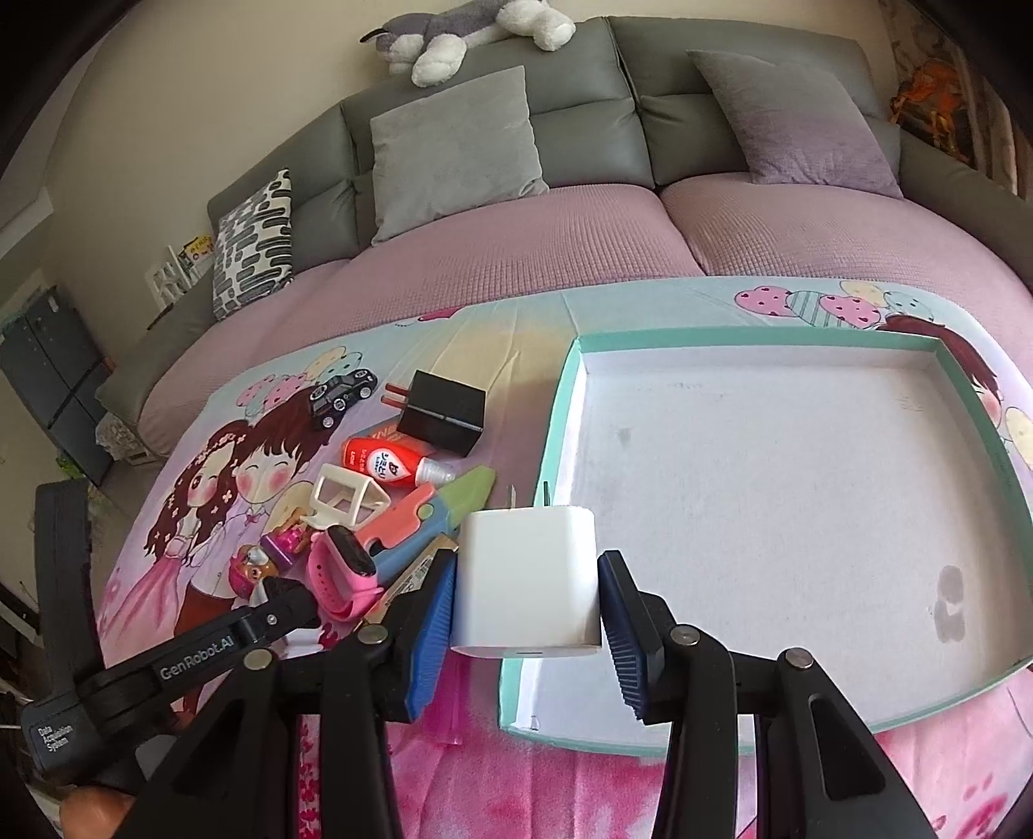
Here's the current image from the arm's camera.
In this picture, how far from the camera is the tray? Answer in a sentence.

It's about 16.6 centimeters away.

Quick check: width of the white charger? Answer in a sentence.

I'd estimate 3.9 centimeters.

